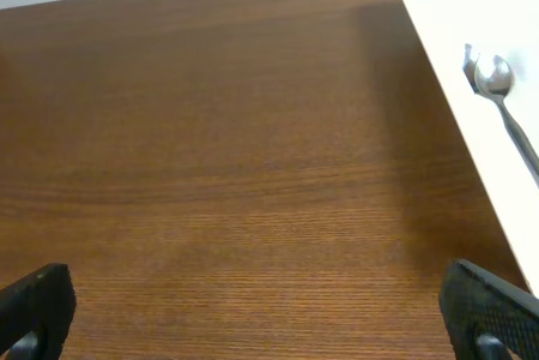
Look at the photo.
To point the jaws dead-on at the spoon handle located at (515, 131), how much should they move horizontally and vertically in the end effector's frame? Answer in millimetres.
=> 187 millimetres to the right, 42 millimetres down
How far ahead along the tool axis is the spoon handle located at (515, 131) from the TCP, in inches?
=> 7.3 inches
